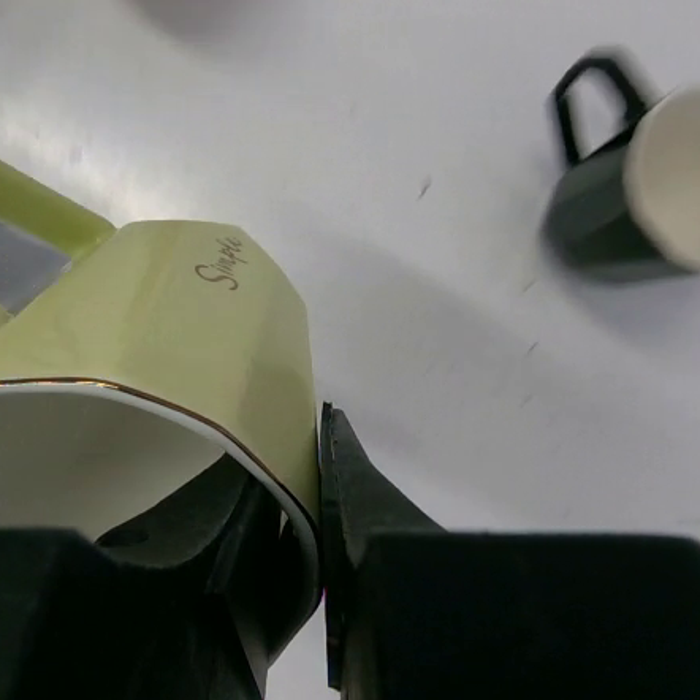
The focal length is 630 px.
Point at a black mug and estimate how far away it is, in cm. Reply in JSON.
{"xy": [689, 190], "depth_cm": 27.5}
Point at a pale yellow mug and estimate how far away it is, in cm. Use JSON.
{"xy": [75, 410], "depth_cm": 15.2}
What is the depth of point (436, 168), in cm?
36.9
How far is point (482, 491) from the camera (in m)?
0.368
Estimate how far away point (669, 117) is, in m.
0.273
